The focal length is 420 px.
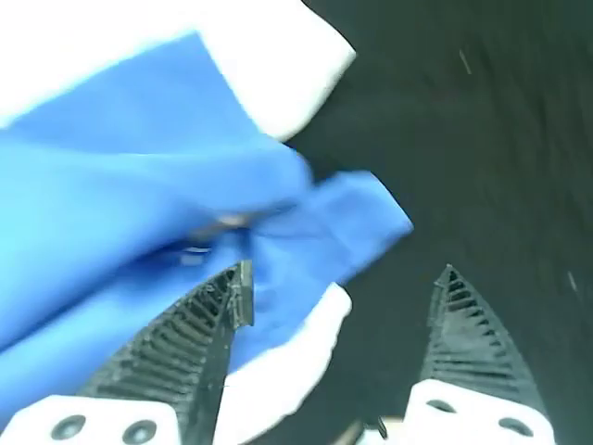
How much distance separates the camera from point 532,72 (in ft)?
0.769

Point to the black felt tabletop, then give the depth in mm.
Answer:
[500, 139], 240 mm

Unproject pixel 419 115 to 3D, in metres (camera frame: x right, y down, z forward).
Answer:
(0.077, -0.059, 0.245)

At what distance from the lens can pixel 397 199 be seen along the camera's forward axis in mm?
250

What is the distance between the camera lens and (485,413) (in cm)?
7.6

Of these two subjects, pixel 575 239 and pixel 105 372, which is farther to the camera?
pixel 575 239

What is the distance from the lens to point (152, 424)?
0.072 metres

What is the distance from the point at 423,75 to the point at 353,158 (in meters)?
0.061

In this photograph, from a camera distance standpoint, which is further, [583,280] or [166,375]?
[583,280]

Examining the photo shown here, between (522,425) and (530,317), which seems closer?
(522,425)

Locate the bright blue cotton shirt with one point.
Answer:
[138,204]

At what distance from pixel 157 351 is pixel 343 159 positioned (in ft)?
0.607

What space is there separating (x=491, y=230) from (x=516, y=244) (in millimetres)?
16

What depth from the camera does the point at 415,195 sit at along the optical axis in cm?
24.8

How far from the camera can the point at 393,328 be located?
0.848ft

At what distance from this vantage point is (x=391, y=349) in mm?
260

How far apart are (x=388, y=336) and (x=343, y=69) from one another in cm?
16.3

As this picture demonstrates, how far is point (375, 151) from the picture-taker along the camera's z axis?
0.821 ft

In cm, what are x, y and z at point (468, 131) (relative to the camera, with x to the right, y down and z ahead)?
(10.4, -4.9, 24.2)
